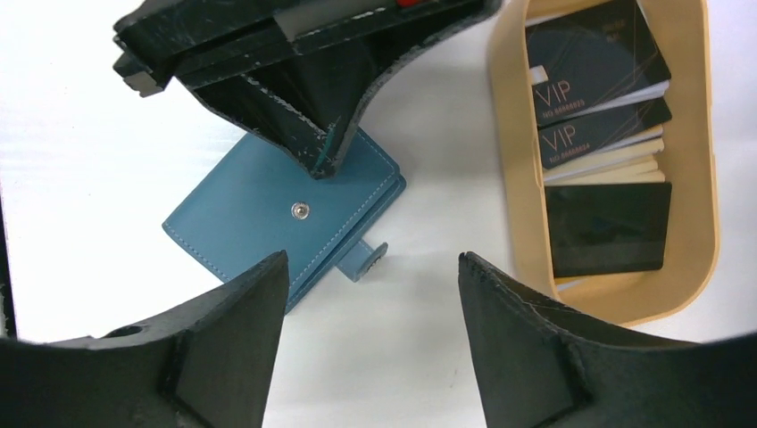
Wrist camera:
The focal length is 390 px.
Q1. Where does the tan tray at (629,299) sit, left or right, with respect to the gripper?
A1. Right.

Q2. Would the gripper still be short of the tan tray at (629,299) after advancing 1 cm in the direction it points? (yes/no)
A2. Yes.

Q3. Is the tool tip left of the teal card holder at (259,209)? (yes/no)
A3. No.

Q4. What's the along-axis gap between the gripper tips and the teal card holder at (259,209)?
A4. 43 mm.

